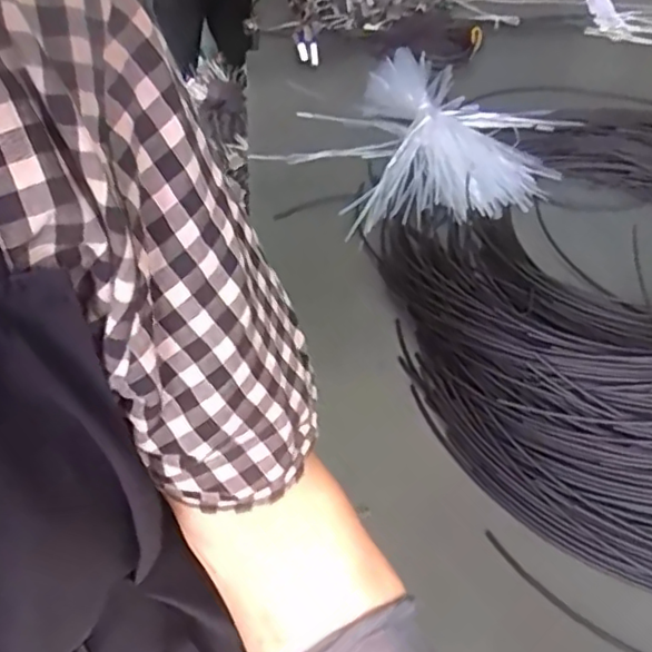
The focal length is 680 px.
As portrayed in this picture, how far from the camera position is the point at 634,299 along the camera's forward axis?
0.684 metres

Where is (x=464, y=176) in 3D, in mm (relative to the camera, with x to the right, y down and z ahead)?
(173, -187, 837)

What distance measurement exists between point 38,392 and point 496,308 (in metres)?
0.531

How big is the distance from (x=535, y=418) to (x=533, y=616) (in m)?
0.164

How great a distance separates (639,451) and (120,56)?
514 mm

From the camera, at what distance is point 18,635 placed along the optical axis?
0.239 metres

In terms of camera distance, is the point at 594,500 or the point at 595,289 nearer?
the point at 594,500

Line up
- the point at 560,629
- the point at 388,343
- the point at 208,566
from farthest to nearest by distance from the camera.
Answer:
1. the point at 388,343
2. the point at 560,629
3. the point at 208,566

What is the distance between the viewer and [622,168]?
2.837 feet

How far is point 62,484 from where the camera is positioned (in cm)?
23.6

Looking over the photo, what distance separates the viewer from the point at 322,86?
112.6 cm

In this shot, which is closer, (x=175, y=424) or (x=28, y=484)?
(x=28, y=484)

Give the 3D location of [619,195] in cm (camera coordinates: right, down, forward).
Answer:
(37.5, -16.7, 84.7)

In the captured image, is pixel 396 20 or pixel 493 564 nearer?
pixel 493 564

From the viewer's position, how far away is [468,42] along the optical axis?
3.800 ft

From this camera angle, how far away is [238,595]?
35.0 centimetres

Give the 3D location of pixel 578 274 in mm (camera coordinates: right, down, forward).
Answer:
(285, -59, 754)

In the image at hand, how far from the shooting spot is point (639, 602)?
1.682 feet

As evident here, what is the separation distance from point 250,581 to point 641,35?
3.677ft

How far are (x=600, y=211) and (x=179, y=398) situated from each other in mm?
712

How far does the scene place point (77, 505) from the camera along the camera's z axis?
0.247 metres

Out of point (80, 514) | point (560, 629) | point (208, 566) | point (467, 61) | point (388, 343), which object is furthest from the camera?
point (467, 61)

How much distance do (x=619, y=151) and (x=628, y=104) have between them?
18.4 centimetres
